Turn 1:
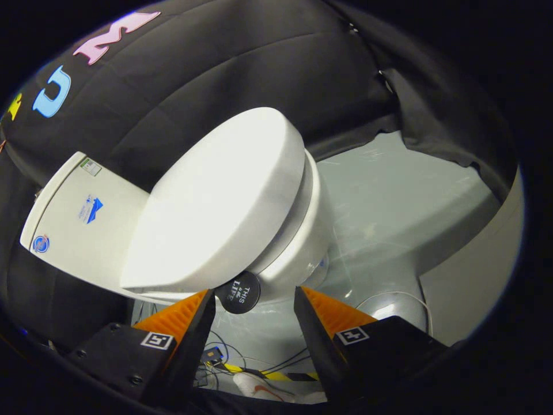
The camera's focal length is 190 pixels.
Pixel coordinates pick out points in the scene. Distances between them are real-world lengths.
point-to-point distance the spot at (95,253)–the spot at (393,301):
76 centimetres
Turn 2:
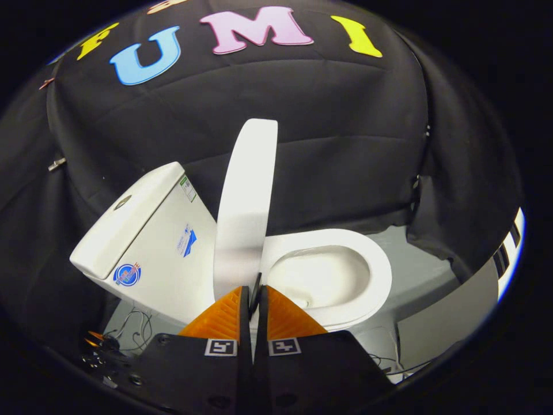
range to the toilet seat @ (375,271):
41 centimetres
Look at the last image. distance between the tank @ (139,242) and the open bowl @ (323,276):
55 centimetres
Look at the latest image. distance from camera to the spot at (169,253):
32 centimetres
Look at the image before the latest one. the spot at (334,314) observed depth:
9 centimetres
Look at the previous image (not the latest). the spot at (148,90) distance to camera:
40 centimetres
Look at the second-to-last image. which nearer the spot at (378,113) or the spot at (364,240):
the spot at (364,240)
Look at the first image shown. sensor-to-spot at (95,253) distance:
27 centimetres
